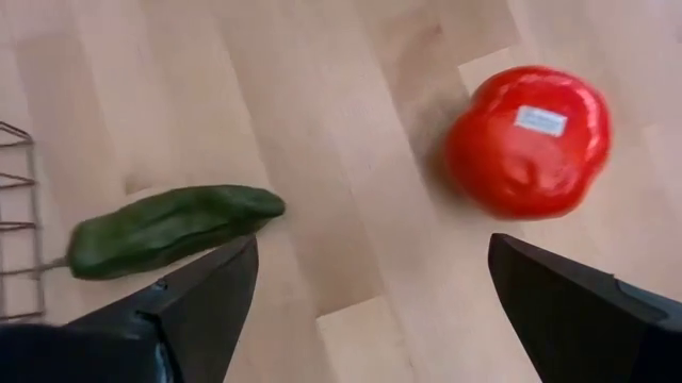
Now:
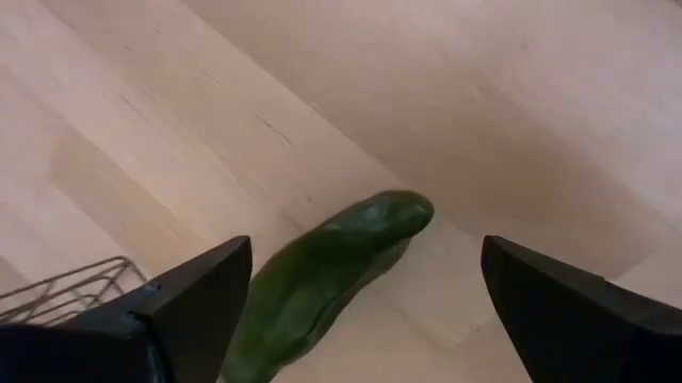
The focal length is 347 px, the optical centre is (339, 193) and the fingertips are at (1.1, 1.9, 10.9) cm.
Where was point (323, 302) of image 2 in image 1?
[187, 232]
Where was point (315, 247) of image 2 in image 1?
[208, 198]
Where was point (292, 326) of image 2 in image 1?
[156, 238]
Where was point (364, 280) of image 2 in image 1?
[228, 233]
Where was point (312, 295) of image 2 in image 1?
[182, 224]
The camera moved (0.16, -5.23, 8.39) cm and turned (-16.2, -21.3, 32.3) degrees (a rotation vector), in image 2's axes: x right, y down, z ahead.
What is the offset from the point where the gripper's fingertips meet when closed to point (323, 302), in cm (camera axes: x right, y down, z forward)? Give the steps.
In image 1: (187, 232)
Lens distortion: small
Corrected for the turn = (187, 232) rotated by (16.2, 21.3, -32.3) degrees = (334, 173)
Parallax in y = 173 - 302 = -129 px
Pixels from centre = 173 - 193 = -20 px
Depth = (focal length * move down - pixels from centre * move ahead) / parallax = (347 * (-5.23) - (-20) * 8.39) / (-129) = (-1814.81 - (-167.8)) / (-129) = -1647.01 / (-129) = 12.8 cm
Right of the camera = (x - centre x) * depth / focal length = (323 - 339) * 12.8 / 347 = -0.6 cm
Down from the camera = (y - centre y) * depth / focal length = (302 - 193) * 12.8 / 347 = 4.0 cm
From the fingertips = (right, down, depth) - fingertips = (-0.6, 4.0, 12.8) - (1.1, 1.9, 10.9) = (-1.7, 2.1, 1.9) cm
Between the fingers? no
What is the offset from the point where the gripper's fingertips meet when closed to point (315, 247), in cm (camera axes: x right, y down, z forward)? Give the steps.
In image 1: (208, 198)
Lens distortion: small
Corrected for the turn = (208, 198) rotated by (16.2, 21.3, -32.3) degrees = (331, 137)
Parallax in y = 137 - 247 = -110 px
Pixels from centre = 137 - 193 = -56 px
Depth = (focal length * move down - pixels from centre * move ahead) / parallax = (347 * (-5.23) - (-56) * 8.39) / (-110) = (-1814.81 - (-469.84)) / (-110) = -1344.97 / (-110) = 12.2 cm
Right of the camera = (x - centre x) * depth / focal length = (315 - 339) * 12.2 / 347 = -0.8 cm
Down from the camera = (y - centre y) * depth / focal length = (247 - 193) * 12.2 / 347 = 1.9 cm
From the fingertips = (right, down, depth) - fingertips = (-0.8, 1.9, 12.2) - (1.1, 1.9, 10.9) = (-1.9, 0.0, 1.3) cm
Between the fingers? maybe
